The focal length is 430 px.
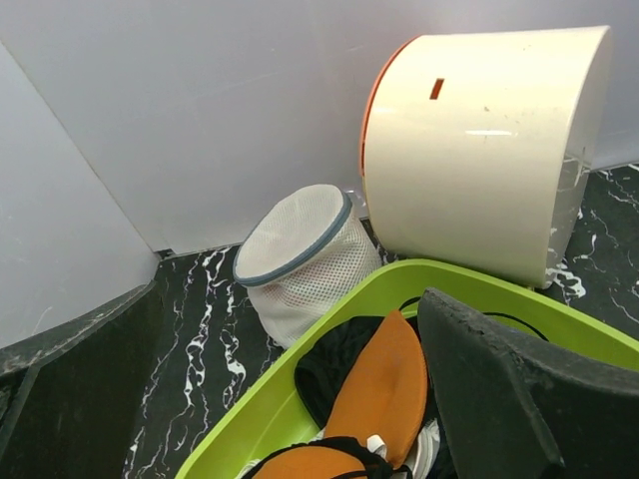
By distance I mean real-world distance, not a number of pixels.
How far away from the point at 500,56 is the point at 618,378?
1.155ft

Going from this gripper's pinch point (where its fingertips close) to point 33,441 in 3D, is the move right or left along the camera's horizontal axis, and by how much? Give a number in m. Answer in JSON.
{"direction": "left", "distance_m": 0.040}

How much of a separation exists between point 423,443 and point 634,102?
1.682ft

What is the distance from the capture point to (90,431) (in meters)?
0.095

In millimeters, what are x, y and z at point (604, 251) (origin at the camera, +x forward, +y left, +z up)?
(497, -318, -14)

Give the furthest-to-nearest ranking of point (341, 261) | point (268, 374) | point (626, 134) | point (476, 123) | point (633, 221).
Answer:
point (626, 134) → point (633, 221) → point (341, 261) → point (268, 374) → point (476, 123)

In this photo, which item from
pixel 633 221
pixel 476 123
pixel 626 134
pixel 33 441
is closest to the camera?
pixel 33 441

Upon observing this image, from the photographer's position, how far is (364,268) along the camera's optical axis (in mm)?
460

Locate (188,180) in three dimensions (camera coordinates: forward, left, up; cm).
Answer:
(65.1, 20.1, 9.1)

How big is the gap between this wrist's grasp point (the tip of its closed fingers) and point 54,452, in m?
0.083

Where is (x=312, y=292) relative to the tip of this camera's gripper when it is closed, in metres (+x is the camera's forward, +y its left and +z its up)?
(0.296, -0.003, -0.035)

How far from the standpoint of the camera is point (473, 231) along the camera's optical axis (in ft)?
1.282

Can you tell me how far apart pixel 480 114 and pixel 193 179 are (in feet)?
1.436

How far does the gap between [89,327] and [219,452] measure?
31.6 centimetres

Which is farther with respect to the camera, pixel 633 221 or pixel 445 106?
pixel 633 221

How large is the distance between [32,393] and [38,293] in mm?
518

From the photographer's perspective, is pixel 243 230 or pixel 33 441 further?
pixel 243 230

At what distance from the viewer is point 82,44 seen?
523 millimetres

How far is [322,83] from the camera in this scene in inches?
21.84

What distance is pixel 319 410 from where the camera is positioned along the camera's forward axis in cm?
41.0

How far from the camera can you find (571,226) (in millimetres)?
478

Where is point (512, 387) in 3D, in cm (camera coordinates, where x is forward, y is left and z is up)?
(8.6, -3.8, -2.9)

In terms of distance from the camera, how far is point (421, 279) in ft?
1.490

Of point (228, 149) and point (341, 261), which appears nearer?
point (341, 261)

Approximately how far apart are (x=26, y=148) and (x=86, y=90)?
0.109 m

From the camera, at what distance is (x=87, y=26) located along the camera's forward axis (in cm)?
51.0

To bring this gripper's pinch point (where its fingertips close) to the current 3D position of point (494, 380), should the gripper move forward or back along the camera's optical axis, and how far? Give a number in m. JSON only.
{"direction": "back", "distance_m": 0.055}
